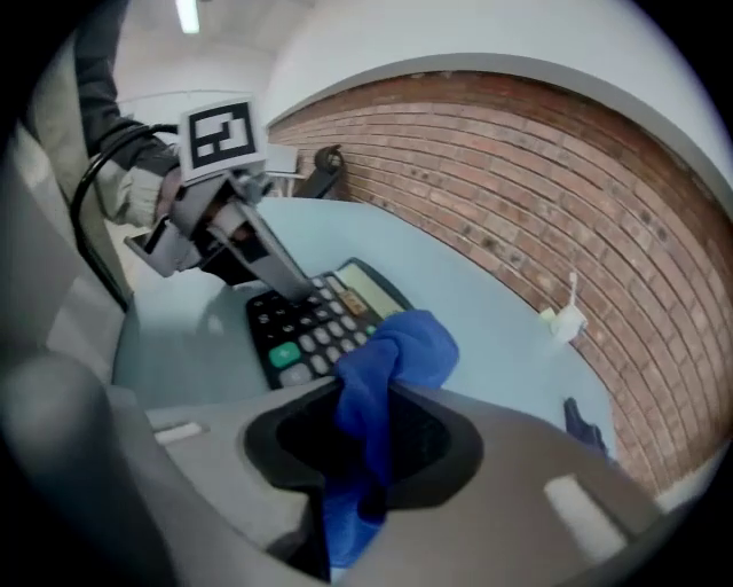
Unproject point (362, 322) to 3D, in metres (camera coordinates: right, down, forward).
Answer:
(-0.006, 0.029, 0.166)

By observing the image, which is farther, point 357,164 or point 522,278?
point 357,164

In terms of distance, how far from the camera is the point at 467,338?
0.241 meters

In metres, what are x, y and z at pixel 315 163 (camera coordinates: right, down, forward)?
(-0.339, -0.834, 0.933)

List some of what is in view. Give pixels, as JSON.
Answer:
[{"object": "blue cloth", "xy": [395, 344]}]

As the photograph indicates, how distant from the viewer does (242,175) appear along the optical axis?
0.098 m

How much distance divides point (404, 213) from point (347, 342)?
724 millimetres

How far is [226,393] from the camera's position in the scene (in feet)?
0.337

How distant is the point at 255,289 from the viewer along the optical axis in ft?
0.621

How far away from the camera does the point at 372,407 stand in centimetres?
8.9

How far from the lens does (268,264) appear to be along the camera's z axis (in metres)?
0.129

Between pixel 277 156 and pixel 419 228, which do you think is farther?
pixel 277 156

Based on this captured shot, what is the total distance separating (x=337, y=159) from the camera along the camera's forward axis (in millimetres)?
898

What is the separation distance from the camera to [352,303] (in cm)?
18.0

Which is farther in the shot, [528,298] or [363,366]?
[528,298]

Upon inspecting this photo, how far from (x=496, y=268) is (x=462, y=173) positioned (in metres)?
0.356

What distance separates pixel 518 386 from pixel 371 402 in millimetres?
247

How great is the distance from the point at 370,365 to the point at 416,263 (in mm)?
344
